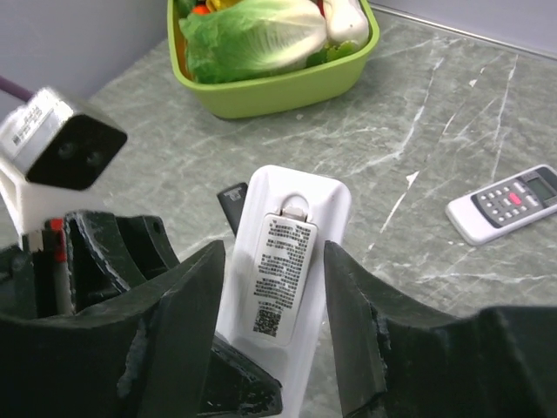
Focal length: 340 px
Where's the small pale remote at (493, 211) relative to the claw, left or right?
right
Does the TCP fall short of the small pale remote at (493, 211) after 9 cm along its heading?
yes
